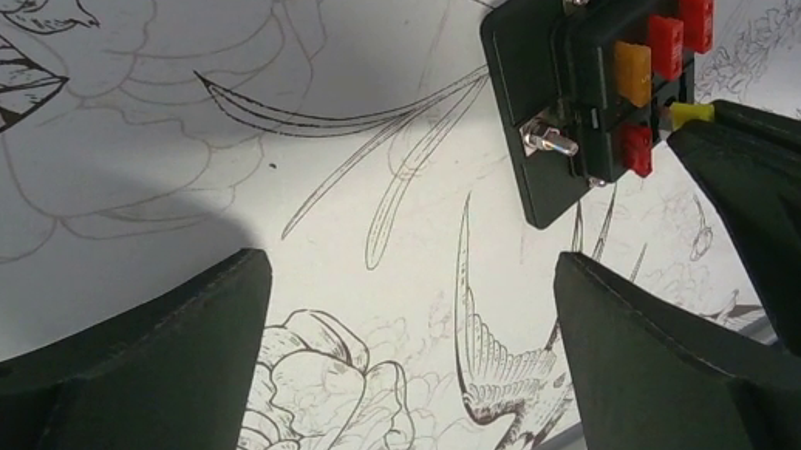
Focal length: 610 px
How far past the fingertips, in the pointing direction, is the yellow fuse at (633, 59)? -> 0.055m.
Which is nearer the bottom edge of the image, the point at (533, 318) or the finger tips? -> The point at (533, 318).
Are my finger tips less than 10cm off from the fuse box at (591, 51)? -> Yes.
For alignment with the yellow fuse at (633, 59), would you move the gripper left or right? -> Right.
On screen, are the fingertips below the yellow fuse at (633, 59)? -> Yes.
